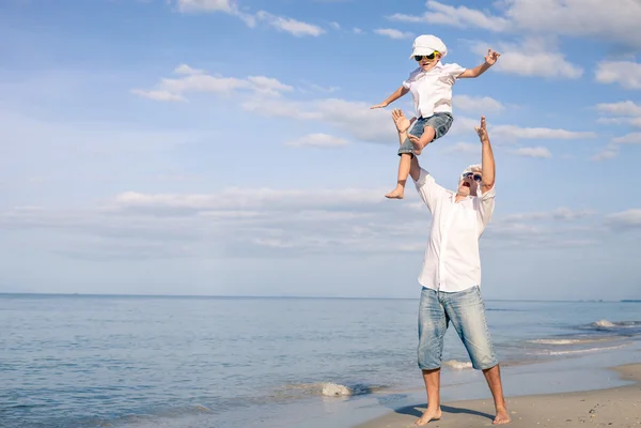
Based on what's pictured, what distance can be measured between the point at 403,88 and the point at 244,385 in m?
8.81

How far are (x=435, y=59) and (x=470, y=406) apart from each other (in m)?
4.27

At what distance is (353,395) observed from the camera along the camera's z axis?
11.4m

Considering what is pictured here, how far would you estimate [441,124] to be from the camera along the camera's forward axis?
5.96 metres

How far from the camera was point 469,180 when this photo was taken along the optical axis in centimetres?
628

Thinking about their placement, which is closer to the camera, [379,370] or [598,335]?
[379,370]

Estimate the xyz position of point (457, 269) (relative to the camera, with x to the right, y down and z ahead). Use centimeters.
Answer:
(132, 53, 601)

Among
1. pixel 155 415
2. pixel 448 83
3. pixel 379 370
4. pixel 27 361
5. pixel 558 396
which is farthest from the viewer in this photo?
pixel 27 361

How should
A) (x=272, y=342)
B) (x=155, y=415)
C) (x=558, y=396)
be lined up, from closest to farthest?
(x=558, y=396) → (x=155, y=415) → (x=272, y=342)

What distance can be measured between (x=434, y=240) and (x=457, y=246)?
0.81 ft

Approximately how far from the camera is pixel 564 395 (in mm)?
8633

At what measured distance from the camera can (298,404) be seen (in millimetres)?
10438

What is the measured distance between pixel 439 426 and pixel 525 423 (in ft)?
2.81

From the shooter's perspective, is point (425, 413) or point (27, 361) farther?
point (27, 361)

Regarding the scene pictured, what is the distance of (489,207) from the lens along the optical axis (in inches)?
239

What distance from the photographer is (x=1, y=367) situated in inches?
659

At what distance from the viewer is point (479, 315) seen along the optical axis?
597cm

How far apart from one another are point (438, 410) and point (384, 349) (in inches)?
564

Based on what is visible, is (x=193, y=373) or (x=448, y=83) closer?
(x=448, y=83)

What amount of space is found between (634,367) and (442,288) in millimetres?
8602

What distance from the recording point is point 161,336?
92.9 ft

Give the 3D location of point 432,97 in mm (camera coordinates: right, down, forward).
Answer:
(1068, -1109, 5992)

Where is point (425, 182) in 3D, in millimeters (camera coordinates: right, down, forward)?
(1085, -325, 6453)
